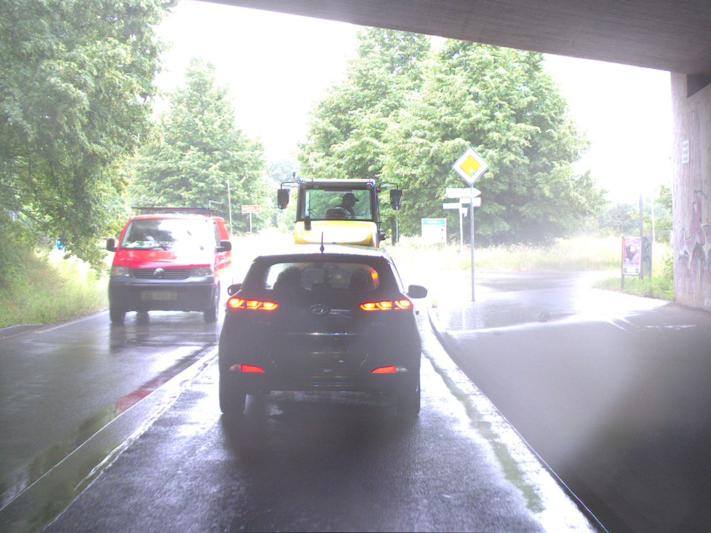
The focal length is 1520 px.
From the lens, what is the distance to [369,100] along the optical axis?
235ft

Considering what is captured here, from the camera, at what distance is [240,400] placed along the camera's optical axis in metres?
12.3

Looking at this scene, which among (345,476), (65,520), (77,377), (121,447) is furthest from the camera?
(77,377)

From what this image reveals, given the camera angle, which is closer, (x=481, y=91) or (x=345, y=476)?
(x=345, y=476)

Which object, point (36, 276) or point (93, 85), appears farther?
point (36, 276)

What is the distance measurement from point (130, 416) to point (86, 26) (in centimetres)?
1861

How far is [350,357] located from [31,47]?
2189 centimetres

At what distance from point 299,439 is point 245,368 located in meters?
0.82

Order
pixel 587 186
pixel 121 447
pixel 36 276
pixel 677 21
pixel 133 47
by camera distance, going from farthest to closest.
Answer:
pixel 587 186
pixel 36 276
pixel 133 47
pixel 677 21
pixel 121 447

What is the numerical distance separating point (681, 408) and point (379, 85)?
2352 inches

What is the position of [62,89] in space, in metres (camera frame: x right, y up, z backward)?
(-4.92, 2.96, -25.58)

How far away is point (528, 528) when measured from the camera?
26.4 ft

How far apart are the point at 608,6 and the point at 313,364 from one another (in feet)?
36.8

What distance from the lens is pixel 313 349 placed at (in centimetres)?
1222

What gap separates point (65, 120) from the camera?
28122 mm

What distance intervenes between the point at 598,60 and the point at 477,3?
504 cm

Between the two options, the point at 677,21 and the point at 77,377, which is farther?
the point at 677,21

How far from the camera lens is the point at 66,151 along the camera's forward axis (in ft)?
104

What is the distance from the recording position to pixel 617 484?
8.86 meters

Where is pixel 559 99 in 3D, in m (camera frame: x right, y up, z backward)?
(8.28, 6.72, -61.65)

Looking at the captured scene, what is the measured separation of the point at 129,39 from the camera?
96.7 feet

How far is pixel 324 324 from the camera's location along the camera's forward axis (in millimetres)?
12308

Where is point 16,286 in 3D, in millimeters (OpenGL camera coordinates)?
(-7209, -416, -32399)
